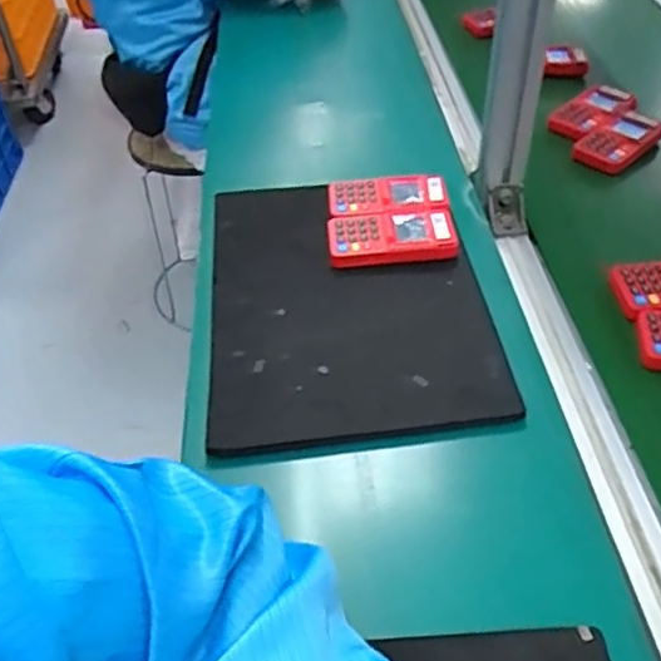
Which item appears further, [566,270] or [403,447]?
[566,270]

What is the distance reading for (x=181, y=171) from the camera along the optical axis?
4.826 feet

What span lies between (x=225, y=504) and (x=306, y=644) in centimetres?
7.4

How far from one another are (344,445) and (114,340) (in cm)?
138.6

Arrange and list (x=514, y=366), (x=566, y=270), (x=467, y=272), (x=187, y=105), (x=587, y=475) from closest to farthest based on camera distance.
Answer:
(x=587, y=475), (x=514, y=366), (x=467, y=272), (x=566, y=270), (x=187, y=105)

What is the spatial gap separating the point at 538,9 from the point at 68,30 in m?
2.363

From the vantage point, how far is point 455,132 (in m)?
0.852

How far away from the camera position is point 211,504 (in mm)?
351

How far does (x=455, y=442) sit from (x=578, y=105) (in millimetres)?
518

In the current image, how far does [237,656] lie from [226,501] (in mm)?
70

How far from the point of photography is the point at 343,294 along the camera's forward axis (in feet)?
2.158

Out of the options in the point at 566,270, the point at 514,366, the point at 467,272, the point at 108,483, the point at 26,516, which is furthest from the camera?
the point at 566,270

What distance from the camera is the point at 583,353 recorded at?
0.612 metres

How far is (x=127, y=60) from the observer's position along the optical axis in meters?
1.267

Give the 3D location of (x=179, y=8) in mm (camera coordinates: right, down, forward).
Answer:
(-247, -531, 1173)

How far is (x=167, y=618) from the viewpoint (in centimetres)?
31.7

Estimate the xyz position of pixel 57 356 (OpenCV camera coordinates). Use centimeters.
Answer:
(-70.9, 6.8, 188.2)

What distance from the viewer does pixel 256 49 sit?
1.181 metres

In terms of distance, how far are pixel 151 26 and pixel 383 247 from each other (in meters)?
0.762

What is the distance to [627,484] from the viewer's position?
20.27 inches

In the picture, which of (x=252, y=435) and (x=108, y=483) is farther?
(x=252, y=435)

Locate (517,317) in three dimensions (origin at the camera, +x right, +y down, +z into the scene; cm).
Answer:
(16.7, -1.1, 62.7)

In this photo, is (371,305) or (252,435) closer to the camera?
(252,435)
